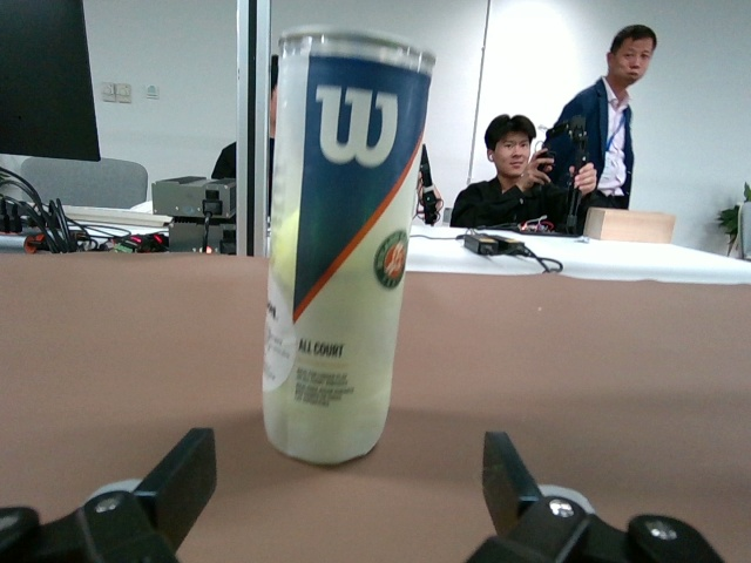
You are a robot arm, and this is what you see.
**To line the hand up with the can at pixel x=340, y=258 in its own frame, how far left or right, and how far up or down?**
The gripper should go 0.8 cm left and 7.1 cm up.

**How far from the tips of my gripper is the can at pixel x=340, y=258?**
The gap is 9.0 cm.

